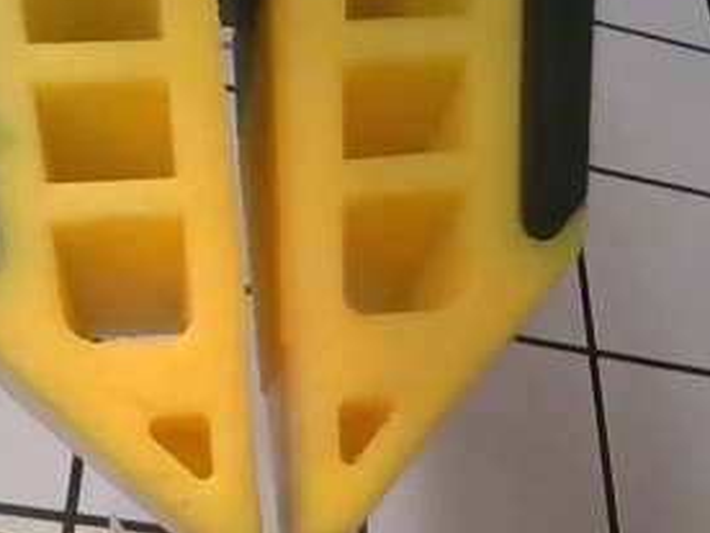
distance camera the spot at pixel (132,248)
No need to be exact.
84 millimetres.
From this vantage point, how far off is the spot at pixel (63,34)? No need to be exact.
87 millimetres.
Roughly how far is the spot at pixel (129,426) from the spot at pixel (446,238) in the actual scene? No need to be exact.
31 millimetres.
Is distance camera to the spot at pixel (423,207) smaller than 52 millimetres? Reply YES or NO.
NO.
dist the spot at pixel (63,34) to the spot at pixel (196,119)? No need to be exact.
15 millimetres.
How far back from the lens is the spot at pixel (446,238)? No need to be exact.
89 millimetres.
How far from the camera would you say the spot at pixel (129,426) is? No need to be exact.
82 millimetres.
